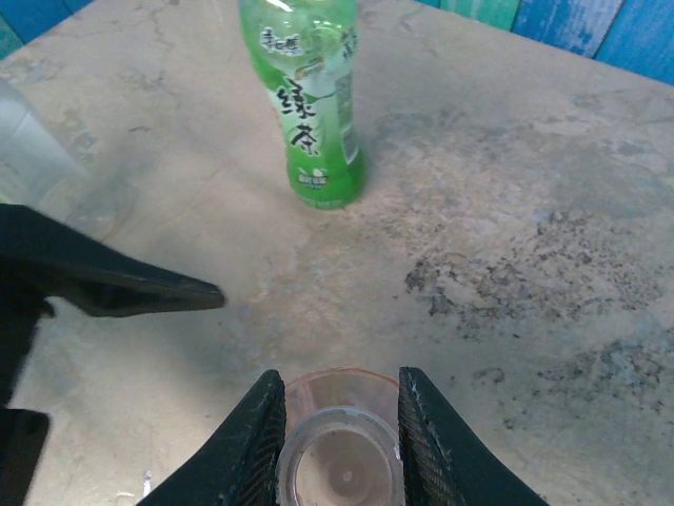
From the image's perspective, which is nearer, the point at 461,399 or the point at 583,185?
the point at 461,399

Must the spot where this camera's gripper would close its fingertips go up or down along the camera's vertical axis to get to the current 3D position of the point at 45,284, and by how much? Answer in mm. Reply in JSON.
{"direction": "up", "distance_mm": 21}

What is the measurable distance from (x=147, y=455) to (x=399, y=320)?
198 millimetres

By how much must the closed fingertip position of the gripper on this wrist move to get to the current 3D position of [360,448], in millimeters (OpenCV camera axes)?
(4, 15, 3)

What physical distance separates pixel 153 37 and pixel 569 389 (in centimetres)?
58.0

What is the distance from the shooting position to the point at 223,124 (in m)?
0.43

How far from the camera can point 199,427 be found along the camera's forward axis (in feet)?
0.93

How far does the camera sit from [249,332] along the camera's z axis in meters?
0.32

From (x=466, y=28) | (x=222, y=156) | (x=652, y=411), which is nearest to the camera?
(x=652, y=411)

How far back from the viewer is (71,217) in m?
0.39

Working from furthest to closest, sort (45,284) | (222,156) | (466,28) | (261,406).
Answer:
(466,28) > (222,156) > (45,284) > (261,406)

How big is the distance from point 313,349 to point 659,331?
0.807 ft

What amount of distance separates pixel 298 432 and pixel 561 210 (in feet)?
1.06

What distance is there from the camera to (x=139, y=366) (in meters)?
0.31

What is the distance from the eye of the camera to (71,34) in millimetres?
533

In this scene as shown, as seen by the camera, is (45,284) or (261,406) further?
(45,284)

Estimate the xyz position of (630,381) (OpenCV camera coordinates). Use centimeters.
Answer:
(19.7, 8.7, 27.4)

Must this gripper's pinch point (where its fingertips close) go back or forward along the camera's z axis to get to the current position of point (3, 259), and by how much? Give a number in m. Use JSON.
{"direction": "forward", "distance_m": 0.039}

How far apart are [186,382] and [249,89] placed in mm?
311

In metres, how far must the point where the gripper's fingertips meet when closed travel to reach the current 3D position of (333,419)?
0.01

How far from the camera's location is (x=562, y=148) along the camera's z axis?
37.3cm

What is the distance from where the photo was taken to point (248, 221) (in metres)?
0.36

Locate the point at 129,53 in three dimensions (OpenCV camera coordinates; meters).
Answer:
(-0.256, -0.242, 0.502)

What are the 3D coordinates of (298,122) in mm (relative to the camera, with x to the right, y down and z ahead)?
(-26, -86, 277)

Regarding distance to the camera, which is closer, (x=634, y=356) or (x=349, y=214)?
(x=634, y=356)

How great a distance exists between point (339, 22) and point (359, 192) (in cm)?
15.2

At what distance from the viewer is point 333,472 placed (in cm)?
9.6
